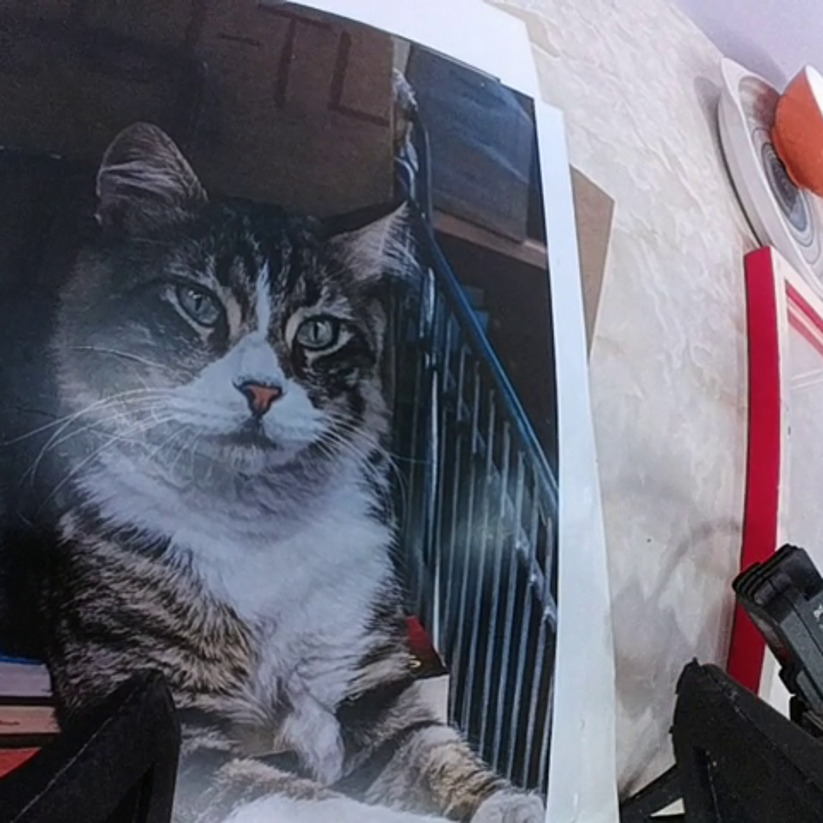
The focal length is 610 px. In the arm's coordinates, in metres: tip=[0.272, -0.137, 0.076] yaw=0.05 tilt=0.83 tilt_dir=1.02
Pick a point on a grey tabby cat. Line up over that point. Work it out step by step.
Grey tabby cat: at (208, 446)
Going straight down, the gripper lands at: (287, 649)
Gap right in the image ≈ -0.021 m
Gap up in the image ≈ 0.052 m
Image right, in the arm's axes = (cos(yaw), sin(yaw)) = (cos(0.05), sin(0.05)) = (0.999, 0.050)
Image up, in the arm's axes = (-sin(yaw), cos(yaw)) = (-0.050, 0.999)
Move = gap right × image right + gap up × image up = -0.021 × (0.999, 0.050) + 0.052 × (-0.050, 0.999) = (-0.024, 0.051) m
Goal = tip + move = (0.272, -0.137) + (-0.024, 0.051) = (0.248, -0.086) m
Distance to move = √((-0.024)² + 0.051²) = 0.056 m
Lined up to begin with (within 0.02 m)? 0.056 ≥ 0.02, so no
